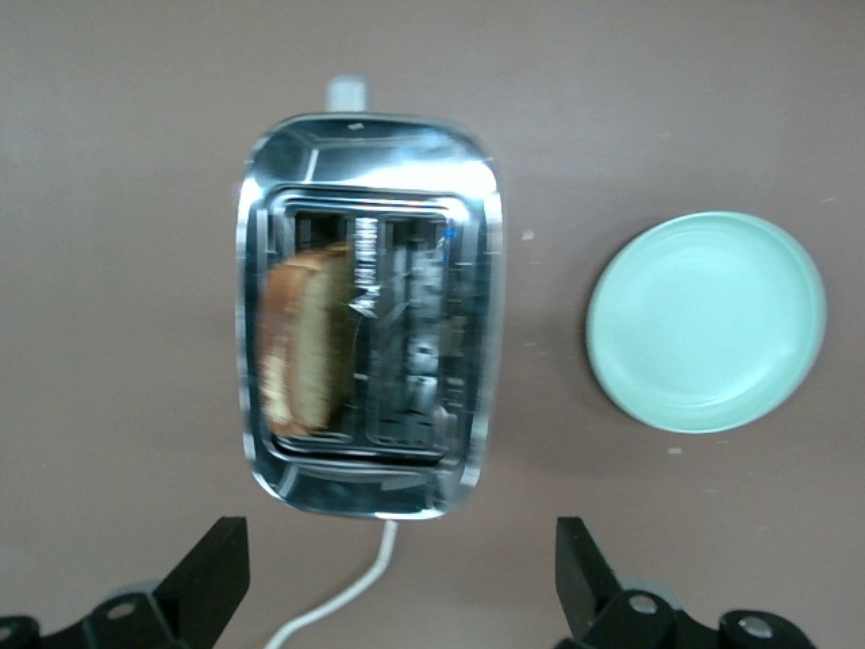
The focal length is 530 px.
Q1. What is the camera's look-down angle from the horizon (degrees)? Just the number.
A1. 79

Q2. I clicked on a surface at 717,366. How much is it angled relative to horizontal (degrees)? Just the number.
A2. 2

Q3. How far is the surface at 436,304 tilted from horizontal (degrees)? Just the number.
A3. 15

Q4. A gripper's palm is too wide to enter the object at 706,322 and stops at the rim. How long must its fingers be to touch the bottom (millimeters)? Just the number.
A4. 15

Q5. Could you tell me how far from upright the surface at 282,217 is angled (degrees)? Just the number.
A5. 79

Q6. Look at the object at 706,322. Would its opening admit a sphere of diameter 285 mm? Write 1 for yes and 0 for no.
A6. 0

